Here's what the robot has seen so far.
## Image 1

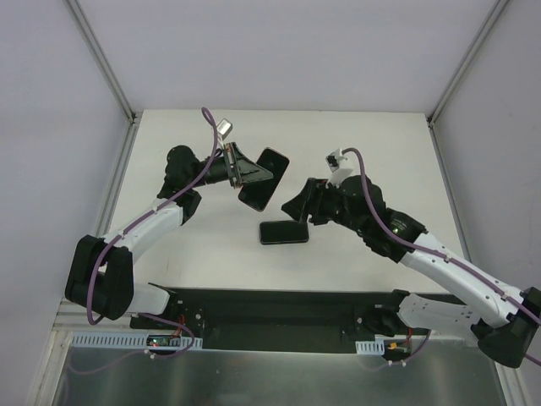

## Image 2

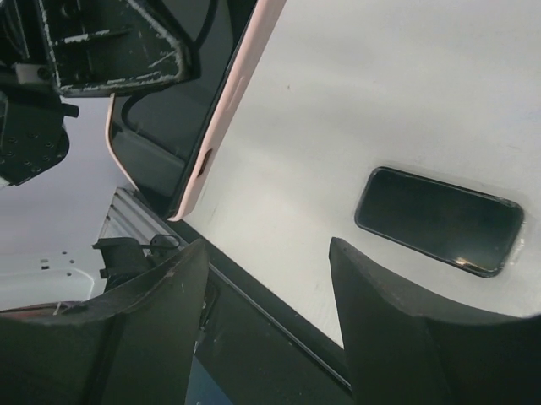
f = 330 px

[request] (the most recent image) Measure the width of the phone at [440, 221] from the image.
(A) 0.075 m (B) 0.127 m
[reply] A
